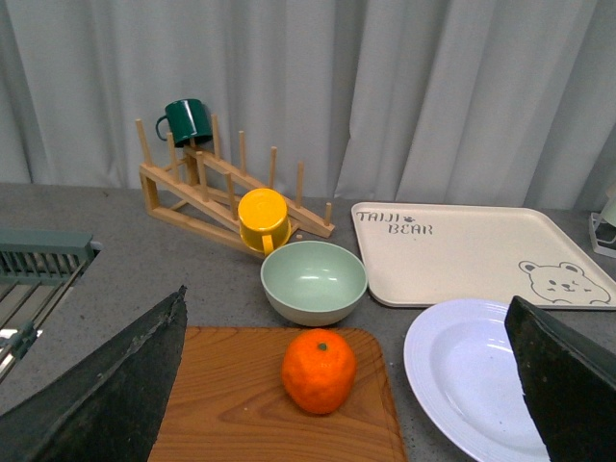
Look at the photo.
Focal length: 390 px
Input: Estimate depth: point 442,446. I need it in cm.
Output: 36.7 centimetres
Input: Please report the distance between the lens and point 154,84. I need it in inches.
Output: 26.3 inches
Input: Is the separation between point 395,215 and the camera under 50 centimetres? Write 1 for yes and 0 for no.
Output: 0
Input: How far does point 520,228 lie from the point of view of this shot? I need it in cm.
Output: 73.3 centimetres
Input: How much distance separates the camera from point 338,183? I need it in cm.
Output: 76.3 centimetres
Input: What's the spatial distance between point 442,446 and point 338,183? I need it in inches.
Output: 19.9 inches
